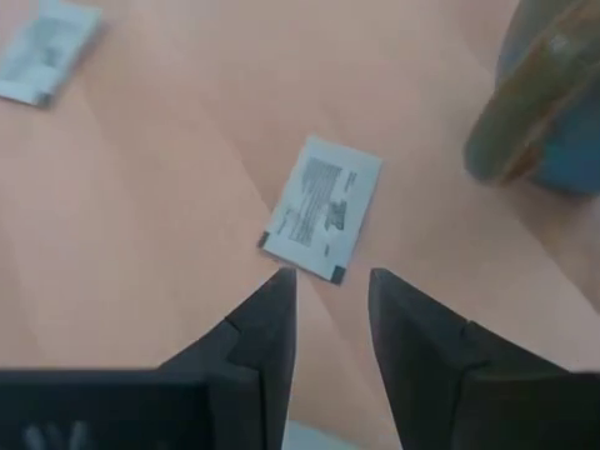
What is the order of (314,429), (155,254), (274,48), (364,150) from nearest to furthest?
(314,429), (155,254), (364,150), (274,48)

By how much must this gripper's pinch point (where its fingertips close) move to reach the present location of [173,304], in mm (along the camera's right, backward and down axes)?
(-56, -37, 11)

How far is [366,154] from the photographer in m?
0.179

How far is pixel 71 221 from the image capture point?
15.7 cm

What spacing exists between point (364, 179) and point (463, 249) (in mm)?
49

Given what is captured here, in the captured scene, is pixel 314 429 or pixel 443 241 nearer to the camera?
pixel 314 429

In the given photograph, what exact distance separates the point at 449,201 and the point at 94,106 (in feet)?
0.537

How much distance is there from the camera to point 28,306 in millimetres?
143

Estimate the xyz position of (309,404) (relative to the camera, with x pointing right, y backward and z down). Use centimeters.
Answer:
(0.3, -13.5, 6.0)

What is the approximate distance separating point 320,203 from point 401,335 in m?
0.088

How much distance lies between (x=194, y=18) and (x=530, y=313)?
8.26 inches

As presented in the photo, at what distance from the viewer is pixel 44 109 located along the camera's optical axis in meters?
0.179

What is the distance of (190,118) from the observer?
182 millimetres

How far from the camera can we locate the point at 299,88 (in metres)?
0.193

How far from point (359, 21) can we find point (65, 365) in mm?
209

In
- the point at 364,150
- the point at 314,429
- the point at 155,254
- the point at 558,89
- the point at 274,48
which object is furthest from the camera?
the point at 274,48

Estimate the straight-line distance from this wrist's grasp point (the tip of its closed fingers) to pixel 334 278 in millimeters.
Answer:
45

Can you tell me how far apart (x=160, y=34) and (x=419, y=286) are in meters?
0.175

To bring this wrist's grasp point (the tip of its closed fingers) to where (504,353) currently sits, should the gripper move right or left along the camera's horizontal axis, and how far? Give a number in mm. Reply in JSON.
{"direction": "right", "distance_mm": 23}

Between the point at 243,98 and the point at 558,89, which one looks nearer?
the point at 558,89

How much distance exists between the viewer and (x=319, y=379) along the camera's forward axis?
0.455 ft

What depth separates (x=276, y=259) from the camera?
0.156 metres

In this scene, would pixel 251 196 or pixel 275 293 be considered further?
pixel 251 196

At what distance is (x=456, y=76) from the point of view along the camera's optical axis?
0.202 metres

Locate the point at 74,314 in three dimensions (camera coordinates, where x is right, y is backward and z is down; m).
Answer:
(-0.081, -0.143, 0.032)

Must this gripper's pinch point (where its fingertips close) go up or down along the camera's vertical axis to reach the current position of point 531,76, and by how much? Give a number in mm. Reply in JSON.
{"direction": "up", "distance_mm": 50}

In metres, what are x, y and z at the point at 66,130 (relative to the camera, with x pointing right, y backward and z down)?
(-0.103, -0.175, -0.042)
